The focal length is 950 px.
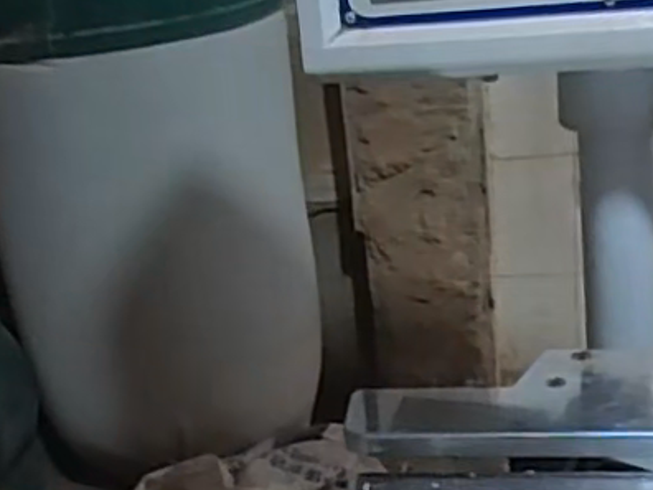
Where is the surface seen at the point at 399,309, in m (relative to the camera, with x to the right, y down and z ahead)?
(0.168, 0.147, 2.164)

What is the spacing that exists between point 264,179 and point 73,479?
29.40 inches

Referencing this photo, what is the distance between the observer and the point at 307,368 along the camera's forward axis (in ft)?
6.622

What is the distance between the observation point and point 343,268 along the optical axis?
2.423 meters

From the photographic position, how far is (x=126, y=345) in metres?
1.764

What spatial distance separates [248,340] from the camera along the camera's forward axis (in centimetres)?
189.8

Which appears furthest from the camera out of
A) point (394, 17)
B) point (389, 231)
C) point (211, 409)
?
point (389, 231)

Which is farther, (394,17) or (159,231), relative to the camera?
(159,231)

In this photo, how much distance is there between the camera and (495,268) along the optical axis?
7.594 ft

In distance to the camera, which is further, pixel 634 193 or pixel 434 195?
pixel 434 195

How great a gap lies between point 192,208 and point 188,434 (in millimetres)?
438

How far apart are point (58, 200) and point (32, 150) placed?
0.315 ft

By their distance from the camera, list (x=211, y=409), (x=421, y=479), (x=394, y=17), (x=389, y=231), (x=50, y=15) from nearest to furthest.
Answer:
(x=421, y=479), (x=394, y=17), (x=50, y=15), (x=211, y=409), (x=389, y=231)

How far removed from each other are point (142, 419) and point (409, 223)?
699 millimetres

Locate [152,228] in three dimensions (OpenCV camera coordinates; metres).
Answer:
(-0.317, -0.030, 1.744)

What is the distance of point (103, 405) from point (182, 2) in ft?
2.491

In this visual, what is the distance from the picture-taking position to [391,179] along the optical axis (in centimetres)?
203.8

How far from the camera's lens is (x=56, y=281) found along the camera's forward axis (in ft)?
5.701

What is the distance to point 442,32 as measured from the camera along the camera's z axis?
0.679m

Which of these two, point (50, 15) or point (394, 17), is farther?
point (50, 15)

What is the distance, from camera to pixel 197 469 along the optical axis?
65.02 inches

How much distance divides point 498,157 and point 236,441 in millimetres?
885

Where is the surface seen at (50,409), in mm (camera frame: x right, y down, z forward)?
(-552, 330, 1920)
